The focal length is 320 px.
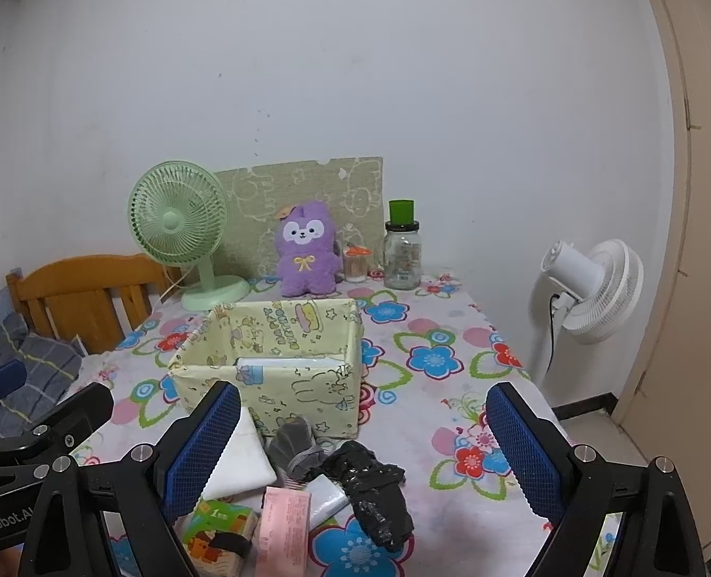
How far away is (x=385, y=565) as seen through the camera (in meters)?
0.18

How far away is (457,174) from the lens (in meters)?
0.72

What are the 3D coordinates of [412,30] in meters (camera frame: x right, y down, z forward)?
(0.133, -0.624, 0.582)

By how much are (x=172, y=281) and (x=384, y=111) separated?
68.5cm

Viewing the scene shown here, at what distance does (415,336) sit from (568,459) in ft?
1.45

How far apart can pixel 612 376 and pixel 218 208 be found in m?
1.51

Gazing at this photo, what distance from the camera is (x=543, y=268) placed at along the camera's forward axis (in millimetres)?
706

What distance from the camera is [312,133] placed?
2.246 feet

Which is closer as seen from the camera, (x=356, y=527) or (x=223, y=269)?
(x=356, y=527)

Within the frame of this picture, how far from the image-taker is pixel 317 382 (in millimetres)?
279

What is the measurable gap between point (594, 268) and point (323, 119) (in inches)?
29.09

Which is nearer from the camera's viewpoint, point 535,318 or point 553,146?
point 553,146

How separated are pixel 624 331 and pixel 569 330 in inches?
21.58

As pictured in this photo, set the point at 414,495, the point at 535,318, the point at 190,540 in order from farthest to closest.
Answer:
the point at 535,318 → the point at 414,495 → the point at 190,540

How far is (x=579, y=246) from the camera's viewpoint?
31.07 inches

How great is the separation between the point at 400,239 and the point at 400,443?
0.43 metres

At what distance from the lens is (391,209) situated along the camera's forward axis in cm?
63.9

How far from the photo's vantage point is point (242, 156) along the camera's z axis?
697 millimetres

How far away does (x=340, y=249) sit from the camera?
73.9 cm

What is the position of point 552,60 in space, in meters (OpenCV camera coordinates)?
(0.534, -0.631, 0.590)

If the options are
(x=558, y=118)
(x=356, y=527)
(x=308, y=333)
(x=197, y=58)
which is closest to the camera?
(x=356, y=527)

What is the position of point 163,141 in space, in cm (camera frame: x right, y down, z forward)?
(-49.6, -38.1, 66.2)

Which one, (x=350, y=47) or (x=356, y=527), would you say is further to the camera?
(x=350, y=47)
